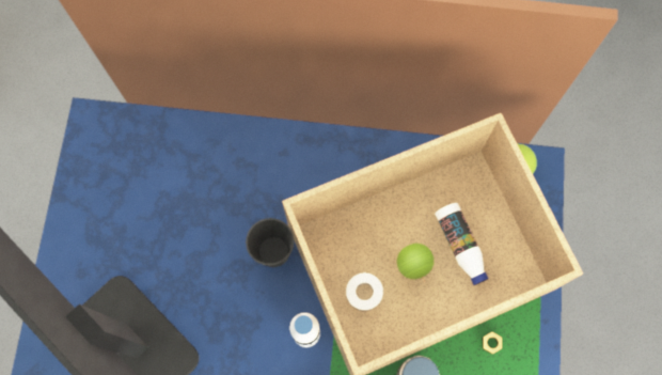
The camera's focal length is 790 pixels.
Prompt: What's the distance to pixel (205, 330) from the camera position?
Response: 4.6 feet

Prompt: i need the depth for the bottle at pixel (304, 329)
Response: 4.1 feet

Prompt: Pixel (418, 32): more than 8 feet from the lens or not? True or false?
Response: false

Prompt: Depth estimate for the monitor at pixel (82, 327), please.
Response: 3.7 feet

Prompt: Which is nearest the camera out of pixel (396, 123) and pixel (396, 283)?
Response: pixel (396, 283)

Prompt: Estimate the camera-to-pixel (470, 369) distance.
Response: 4.5 feet

